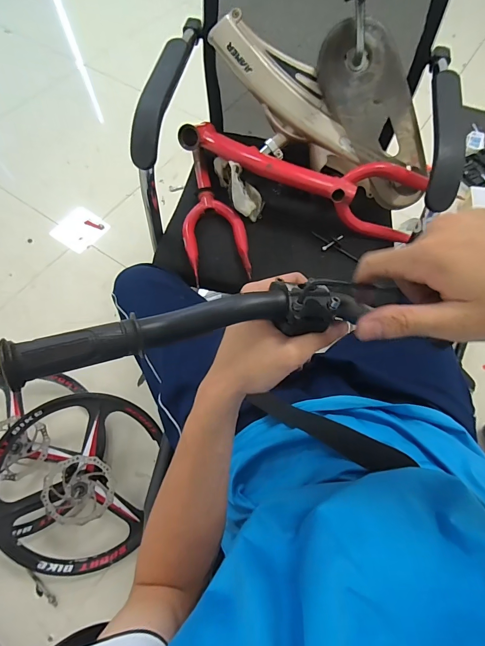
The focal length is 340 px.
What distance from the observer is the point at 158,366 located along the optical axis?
0.521 metres

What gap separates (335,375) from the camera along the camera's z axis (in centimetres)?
53.7

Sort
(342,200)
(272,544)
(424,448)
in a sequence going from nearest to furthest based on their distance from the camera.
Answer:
(272,544) < (424,448) < (342,200)

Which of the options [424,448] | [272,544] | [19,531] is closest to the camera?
[272,544]

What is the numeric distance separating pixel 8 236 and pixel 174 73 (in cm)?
99.7

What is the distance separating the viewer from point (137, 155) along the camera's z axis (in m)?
0.576

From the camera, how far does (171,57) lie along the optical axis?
0.612 meters

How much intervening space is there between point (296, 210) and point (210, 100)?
1.160 feet

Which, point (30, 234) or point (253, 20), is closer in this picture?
point (253, 20)

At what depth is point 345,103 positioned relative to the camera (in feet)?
2.089

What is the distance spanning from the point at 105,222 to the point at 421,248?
1299mm

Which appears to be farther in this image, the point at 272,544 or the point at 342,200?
the point at 342,200

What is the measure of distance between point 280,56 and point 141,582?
84.0cm

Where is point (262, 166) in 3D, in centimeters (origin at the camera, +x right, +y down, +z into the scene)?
(3.9, -30.4, 66.3)

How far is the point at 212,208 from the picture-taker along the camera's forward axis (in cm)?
70.6

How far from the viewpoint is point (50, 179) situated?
1443 millimetres

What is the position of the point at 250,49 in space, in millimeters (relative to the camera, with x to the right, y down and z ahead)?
(16, -526, 653)

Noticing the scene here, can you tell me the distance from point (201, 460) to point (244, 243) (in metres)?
0.452

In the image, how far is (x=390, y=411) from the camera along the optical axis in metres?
0.440

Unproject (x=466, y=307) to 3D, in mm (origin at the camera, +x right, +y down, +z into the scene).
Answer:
(130, -9, 197)

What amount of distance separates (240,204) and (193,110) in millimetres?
953

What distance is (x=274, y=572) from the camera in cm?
26.4

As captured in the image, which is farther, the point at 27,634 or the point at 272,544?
the point at 27,634
